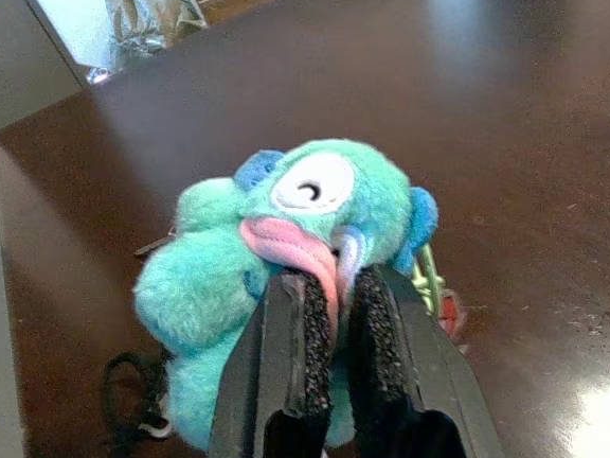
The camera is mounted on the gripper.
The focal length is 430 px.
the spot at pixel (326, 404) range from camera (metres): 0.07
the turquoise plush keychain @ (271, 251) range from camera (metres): 0.10
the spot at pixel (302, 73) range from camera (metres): 0.45
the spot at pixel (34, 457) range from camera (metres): 0.20
